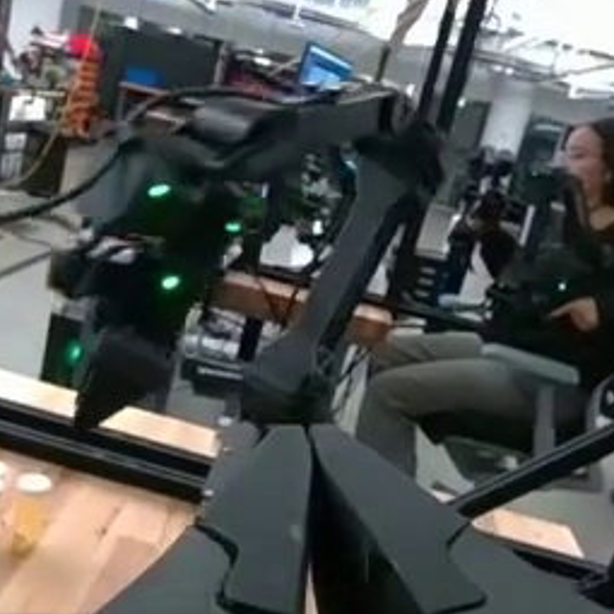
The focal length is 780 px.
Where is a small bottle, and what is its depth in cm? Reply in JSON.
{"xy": [32, 492], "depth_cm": 65.1}
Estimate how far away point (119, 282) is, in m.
0.548
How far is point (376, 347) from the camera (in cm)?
184.7
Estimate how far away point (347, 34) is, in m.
4.691
